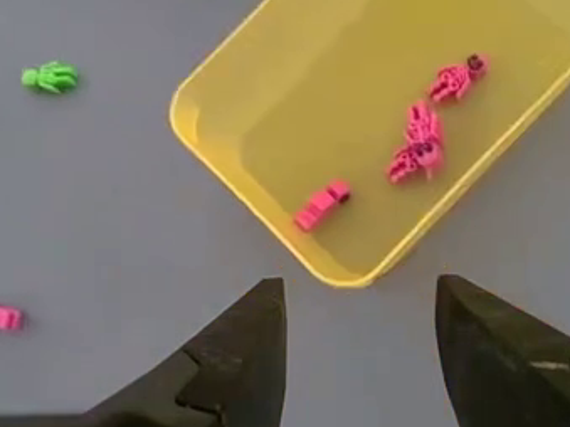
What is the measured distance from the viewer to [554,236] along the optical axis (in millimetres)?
260

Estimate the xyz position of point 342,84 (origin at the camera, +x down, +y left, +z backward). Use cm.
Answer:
(-7.1, -3.2, -30.4)

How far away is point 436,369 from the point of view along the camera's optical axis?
262 millimetres

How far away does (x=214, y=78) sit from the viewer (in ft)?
0.873

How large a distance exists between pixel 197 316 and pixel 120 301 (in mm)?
49

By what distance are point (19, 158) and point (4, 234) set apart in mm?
49

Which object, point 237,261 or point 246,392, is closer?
point 246,392

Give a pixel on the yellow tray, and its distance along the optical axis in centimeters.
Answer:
[274, 168], 30.4 centimeters

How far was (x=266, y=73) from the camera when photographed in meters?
0.290

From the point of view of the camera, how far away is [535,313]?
0.255 m

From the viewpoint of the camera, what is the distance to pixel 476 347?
0.084 metres

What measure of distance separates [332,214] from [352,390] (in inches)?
3.56

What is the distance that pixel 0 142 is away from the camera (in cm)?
36.3

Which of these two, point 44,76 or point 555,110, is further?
point 44,76

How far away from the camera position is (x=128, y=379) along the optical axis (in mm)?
303

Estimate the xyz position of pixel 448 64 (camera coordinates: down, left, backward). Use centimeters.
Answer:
(-8.0, -8.8, -29.1)

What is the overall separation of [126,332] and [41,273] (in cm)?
6.9

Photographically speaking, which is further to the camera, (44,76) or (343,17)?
(44,76)
